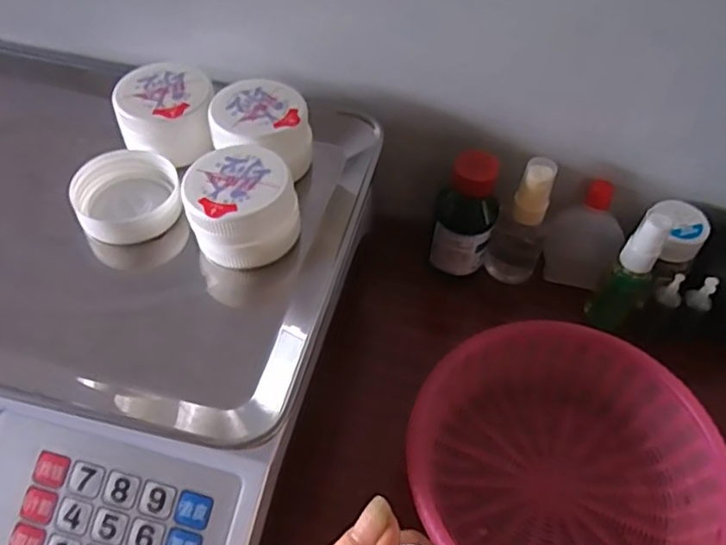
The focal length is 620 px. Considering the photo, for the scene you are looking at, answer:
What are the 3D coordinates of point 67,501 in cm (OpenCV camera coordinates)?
(-14.0, 10.8, 29.6)

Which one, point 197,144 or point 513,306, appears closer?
point 197,144

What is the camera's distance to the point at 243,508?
291 millimetres

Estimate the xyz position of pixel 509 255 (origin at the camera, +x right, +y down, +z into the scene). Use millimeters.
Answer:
(106, -12, 453)

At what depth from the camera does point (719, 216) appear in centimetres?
41.8

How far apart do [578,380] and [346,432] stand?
0.188 m

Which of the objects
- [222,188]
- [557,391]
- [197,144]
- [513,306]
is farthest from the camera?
[513,306]

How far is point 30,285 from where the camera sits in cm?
34.1

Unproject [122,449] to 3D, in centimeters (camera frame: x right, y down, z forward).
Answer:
(-11.6, 8.6, 30.1)

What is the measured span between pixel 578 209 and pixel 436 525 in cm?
24.6

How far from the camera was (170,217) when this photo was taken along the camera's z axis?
35.2 cm

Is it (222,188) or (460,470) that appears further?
(460,470)

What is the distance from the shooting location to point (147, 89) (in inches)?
14.59

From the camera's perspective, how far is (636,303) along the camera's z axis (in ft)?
1.393

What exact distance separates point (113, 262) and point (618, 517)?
1.071ft

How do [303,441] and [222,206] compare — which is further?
[303,441]

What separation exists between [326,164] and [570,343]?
0.192 metres

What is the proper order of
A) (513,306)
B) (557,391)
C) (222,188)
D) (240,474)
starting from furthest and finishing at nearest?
(513,306) → (557,391) → (222,188) → (240,474)

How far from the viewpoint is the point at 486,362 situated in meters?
0.396

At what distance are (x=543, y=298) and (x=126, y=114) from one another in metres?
0.313

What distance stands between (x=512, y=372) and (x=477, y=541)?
0.108 metres

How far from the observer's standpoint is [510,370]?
1.328 ft

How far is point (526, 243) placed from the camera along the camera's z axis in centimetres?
44.4
